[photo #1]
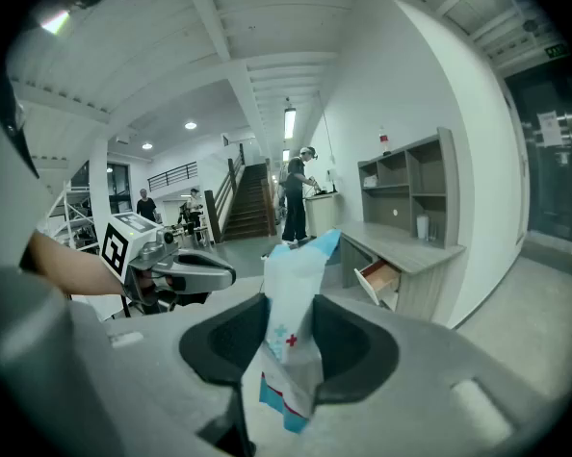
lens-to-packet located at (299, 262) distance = 9 cm
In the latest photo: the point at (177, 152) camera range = 361 cm
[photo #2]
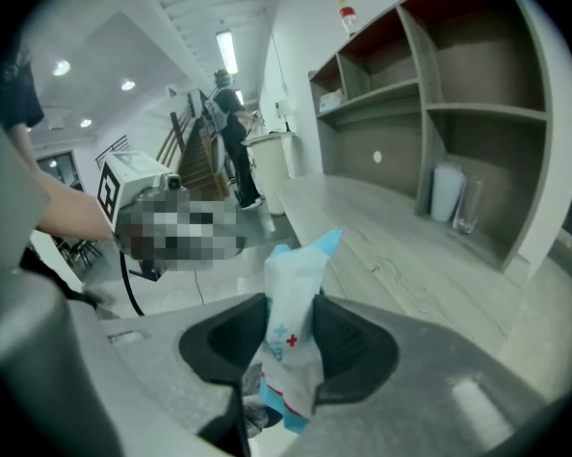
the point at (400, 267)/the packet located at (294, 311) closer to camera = the packet located at (294, 311)
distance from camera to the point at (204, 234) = 14 cm
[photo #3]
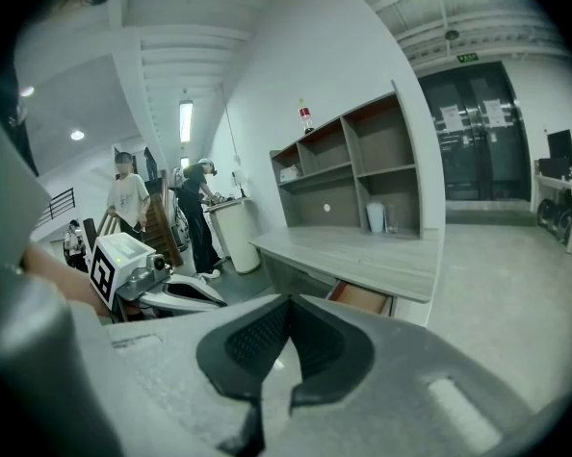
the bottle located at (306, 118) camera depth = 71 cm
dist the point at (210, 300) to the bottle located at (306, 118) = 93 cm
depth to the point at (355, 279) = 37 cm
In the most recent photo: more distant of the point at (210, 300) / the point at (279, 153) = the point at (279, 153)
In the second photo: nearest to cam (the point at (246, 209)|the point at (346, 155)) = the point at (346, 155)
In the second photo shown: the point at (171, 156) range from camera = 269 cm
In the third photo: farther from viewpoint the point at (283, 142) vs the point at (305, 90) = the point at (283, 142)
